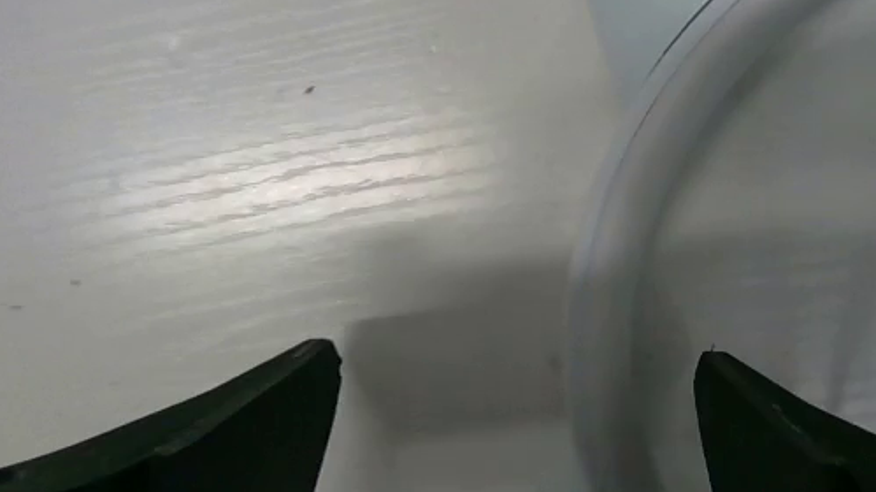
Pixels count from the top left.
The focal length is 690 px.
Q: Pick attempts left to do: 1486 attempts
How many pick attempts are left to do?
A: There are 1486 attempts left to do.
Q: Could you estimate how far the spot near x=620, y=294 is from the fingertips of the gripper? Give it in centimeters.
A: 2.9
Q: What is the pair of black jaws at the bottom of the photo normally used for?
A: Grasping and holding objects
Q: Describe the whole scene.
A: A close-up view shows a pale surface with wood-like grain, a bright patch of reflected light and a few dark specks. A smooth, pale curved band runs down the right side, and two dark tapered shapes reach in from the bottom.
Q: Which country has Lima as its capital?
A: Peru
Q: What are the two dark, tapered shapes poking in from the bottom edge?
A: Gripper fingers
